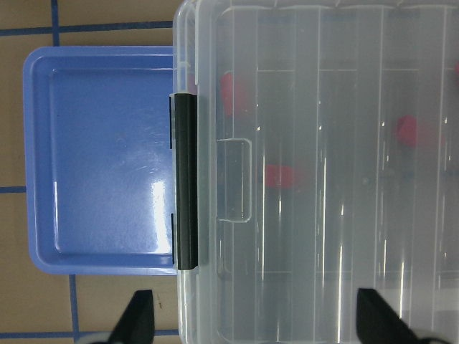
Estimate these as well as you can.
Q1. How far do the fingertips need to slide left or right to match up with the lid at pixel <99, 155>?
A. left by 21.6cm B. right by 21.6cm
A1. A

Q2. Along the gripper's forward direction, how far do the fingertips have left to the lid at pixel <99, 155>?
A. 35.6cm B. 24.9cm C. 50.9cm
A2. A

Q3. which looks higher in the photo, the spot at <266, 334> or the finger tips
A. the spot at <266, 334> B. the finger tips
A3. B

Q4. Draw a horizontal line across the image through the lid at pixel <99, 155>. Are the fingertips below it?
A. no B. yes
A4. B

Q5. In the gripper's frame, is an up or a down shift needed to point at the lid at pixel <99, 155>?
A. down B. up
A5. B

